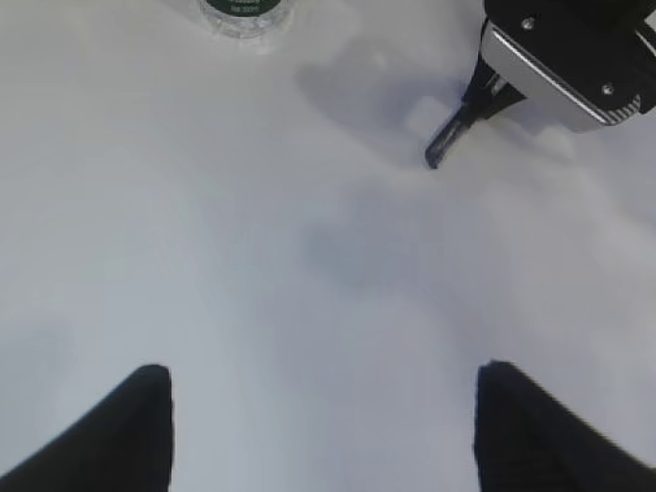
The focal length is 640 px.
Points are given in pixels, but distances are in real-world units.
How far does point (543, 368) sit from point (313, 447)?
14.2 centimetres

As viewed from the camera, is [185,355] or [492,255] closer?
[185,355]

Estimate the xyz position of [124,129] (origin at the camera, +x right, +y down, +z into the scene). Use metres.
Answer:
(-0.125, -0.072, 0.390)

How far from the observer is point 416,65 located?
0.431m

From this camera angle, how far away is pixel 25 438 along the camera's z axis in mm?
331

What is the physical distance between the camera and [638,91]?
0.273m

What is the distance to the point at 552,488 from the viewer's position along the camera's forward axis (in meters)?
0.087

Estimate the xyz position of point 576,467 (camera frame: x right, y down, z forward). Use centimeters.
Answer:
(3.1, 2.8, 8.3)

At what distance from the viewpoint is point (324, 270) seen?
37.9 cm

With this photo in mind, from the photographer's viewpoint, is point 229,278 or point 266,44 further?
point 266,44

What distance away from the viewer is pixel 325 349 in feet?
1.197

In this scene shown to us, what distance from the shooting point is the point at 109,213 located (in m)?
0.373

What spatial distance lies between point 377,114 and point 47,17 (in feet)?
0.723

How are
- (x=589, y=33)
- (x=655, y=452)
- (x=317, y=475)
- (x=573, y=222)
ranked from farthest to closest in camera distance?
1. (x=573, y=222)
2. (x=655, y=452)
3. (x=317, y=475)
4. (x=589, y=33)

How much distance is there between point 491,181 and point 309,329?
0.152 meters

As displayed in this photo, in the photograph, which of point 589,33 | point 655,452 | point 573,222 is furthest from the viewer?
point 573,222

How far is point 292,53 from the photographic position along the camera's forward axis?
0.421 m

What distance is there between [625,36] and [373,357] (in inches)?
8.04

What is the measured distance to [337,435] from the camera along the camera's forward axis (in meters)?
0.352

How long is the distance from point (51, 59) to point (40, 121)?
44 millimetres

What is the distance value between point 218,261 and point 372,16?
20.2 cm

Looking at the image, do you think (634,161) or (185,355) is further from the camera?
(634,161)

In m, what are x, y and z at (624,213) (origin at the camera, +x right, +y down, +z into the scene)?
(0.190, -0.021, 0.417)
